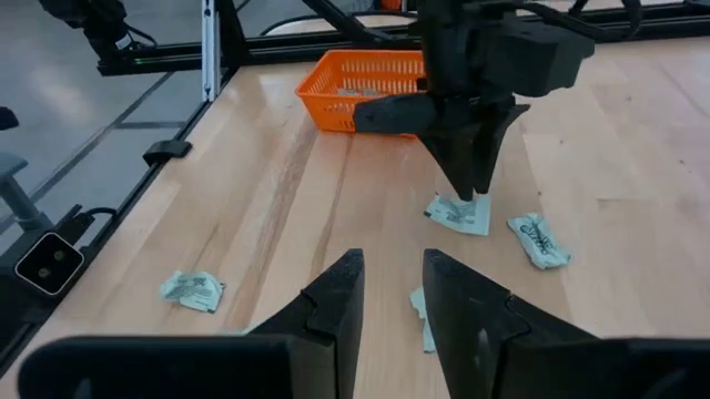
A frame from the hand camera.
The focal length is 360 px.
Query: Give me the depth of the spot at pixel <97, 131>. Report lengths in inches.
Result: 88.0 in
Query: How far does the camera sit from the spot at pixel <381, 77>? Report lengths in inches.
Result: 18.4 in
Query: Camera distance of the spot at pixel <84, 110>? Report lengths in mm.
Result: 2453 mm
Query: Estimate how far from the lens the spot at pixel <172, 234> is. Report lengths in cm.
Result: 35.4 cm
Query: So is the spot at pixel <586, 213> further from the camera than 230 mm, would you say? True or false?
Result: True
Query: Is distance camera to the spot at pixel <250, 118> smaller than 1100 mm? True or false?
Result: True
